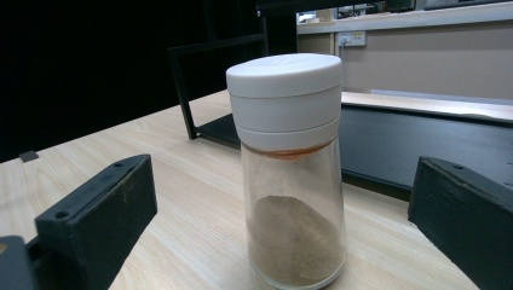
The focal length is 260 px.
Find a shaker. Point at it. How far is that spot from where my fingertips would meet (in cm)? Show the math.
Where the fingertips would meet: at (277, 160), depth ≈ 11.2 cm
Shaker: at (293, 181), depth ≈ 13.8 cm
Ahead = object depth - fingertip depth = 13.8 - 11.2 = 2.6 cm
Right of the fingertips ≈ 1.1 cm
Down from the fingertips ≈ 1.3 cm
Straight-line distance = √(ahead² + right² + down²) = √(2.6² + 1.1² + 1.3²) = 3.1 cm
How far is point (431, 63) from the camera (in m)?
1.367
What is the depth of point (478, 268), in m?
0.070
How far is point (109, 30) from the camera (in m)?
1.102
